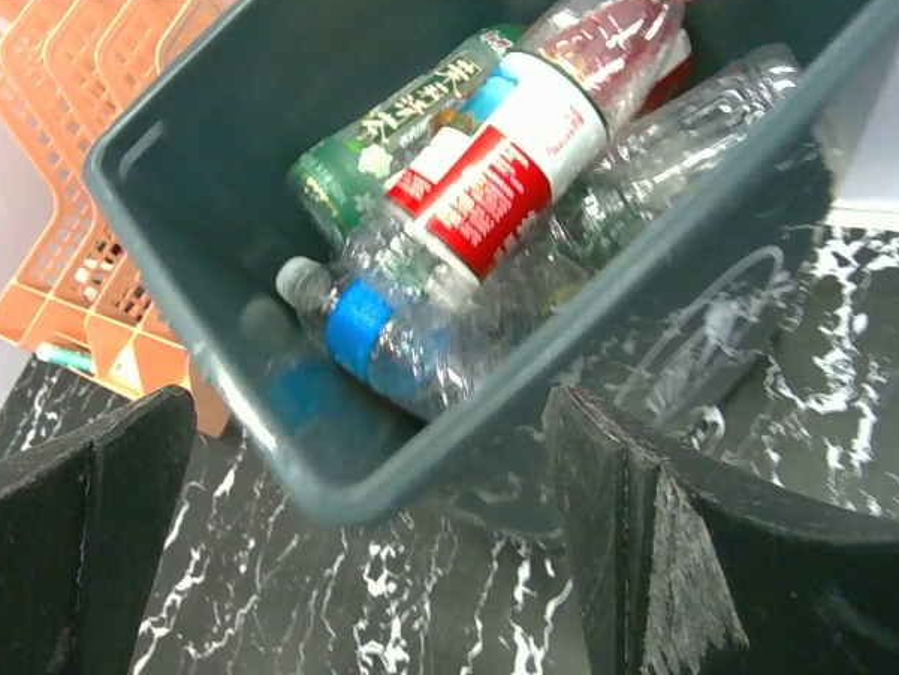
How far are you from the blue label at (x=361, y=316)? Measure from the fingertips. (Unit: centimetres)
My estimate: 21 centimetres.

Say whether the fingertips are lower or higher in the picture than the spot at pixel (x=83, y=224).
The fingertips are lower in the picture.

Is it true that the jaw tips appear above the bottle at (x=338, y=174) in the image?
No.

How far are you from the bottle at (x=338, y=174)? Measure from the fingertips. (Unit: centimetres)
My estimate: 25 centimetres.

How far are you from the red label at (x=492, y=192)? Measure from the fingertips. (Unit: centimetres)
My estimate: 17 centimetres.

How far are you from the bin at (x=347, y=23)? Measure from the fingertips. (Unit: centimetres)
My estimate: 31 centimetres.

